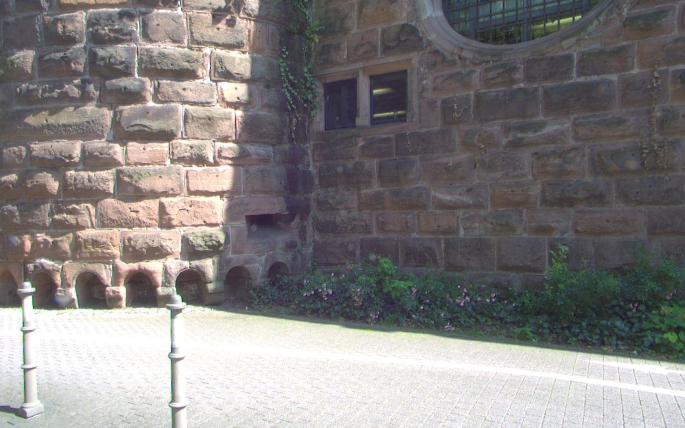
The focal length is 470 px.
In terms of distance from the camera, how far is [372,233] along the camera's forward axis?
25.2ft

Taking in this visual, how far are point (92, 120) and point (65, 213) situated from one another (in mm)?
1340

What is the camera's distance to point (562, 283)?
5780 millimetres

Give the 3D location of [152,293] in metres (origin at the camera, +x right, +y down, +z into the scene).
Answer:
(-2.91, 1.18, 7.03)

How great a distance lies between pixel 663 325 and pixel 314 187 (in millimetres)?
5027

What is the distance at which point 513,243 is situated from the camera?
22.0ft

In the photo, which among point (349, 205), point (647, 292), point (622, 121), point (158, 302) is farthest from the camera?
point (349, 205)

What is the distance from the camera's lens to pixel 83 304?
6659 mm

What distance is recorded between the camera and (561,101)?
6.49 m

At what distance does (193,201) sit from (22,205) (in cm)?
248

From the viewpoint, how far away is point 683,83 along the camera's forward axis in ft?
19.5

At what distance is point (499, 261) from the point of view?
684 cm

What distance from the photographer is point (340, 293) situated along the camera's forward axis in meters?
6.71

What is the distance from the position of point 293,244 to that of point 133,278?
255 centimetres

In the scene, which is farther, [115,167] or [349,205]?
[349,205]

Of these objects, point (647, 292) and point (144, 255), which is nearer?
point (647, 292)

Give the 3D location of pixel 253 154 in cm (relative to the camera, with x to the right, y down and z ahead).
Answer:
(-136, -88, 718)

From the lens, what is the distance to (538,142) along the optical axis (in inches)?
260

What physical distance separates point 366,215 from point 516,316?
2619 mm

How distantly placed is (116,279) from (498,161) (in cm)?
562

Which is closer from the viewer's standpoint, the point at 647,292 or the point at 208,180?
the point at 647,292

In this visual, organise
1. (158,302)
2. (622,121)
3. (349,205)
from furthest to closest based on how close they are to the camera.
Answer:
(349,205) → (158,302) → (622,121)

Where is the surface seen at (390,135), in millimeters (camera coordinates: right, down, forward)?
(725, -1183, 7523)
